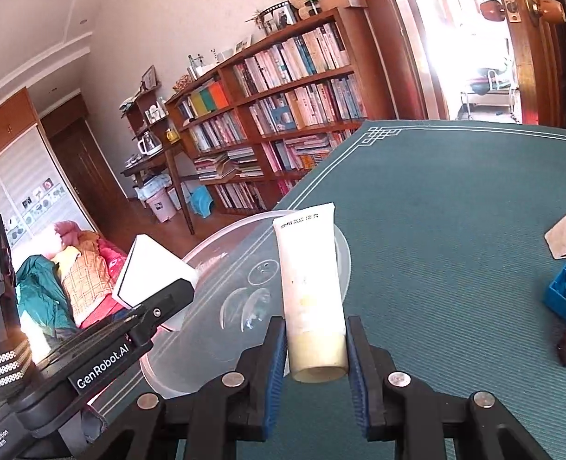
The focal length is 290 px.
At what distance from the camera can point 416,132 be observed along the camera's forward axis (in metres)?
0.436

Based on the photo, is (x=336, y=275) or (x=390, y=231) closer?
(x=336, y=275)

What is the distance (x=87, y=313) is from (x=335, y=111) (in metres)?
1.507

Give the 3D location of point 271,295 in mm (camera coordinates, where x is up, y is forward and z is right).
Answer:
(-63, 268, -12)

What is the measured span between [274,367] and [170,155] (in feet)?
7.737

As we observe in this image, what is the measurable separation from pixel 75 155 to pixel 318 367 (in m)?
5.708

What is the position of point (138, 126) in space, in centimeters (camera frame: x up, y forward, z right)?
(114.0, 266.6, -159.1)

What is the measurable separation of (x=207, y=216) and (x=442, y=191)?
7.991 feet

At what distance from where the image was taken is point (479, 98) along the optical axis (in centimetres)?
221.8

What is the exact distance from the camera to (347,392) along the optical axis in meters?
0.163

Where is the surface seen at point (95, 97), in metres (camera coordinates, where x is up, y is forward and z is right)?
(2.215, 3.541, -3.118)

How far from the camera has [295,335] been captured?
103 millimetres

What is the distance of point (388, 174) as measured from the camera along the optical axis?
1.185 ft

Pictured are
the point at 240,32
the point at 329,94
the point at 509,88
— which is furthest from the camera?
the point at 509,88

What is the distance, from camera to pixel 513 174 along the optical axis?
0.251 m

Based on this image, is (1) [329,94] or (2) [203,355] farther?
(1) [329,94]

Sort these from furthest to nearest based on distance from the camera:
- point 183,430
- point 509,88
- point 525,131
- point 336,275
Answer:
point 509,88
point 525,131
point 336,275
point 183,430

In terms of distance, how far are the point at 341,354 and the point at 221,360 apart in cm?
16.6

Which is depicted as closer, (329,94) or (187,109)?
(329,94)

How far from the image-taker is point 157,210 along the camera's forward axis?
298.0cm

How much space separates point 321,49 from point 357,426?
4.357ft

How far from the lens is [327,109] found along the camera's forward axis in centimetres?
127.4

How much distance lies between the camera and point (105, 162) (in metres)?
4.488
